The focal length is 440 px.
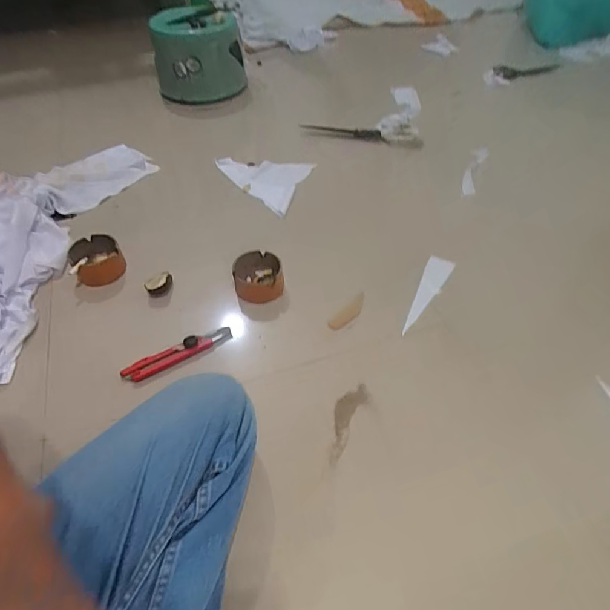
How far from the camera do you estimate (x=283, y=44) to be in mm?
1601

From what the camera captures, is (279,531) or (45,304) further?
(45,304)

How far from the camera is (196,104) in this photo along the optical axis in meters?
1.273

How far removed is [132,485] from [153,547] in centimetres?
5.8

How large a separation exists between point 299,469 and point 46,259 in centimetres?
58.8

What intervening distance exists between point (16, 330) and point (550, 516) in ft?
2.660

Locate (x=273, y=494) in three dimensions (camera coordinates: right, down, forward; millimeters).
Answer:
(-38, 228, 530)

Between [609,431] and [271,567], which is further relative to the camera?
[609,431]

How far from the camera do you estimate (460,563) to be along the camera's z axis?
1.725ft

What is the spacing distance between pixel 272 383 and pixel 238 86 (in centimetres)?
97.2

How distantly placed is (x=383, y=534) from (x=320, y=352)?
25.9 cm

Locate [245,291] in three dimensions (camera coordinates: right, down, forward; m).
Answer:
(-0.098, -0.021, 0.723)

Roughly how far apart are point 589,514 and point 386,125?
92.5 cm

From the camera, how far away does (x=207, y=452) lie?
1.468ft

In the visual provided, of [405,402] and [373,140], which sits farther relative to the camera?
[373,140]

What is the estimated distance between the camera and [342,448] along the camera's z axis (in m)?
0.570

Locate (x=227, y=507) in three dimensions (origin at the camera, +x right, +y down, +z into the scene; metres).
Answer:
(-0.079, 0.206, 0.448)

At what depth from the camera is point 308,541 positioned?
511 millimetres

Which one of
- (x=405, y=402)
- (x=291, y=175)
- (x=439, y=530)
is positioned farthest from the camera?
(x=291, y=175)

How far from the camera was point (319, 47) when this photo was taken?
1.615 metres

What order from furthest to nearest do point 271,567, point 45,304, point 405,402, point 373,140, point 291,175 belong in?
point 373,140, point 291,175, point 45,304, point 405,402, point 271,567

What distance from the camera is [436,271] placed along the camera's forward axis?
0.751m

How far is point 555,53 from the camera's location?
62.99 inches
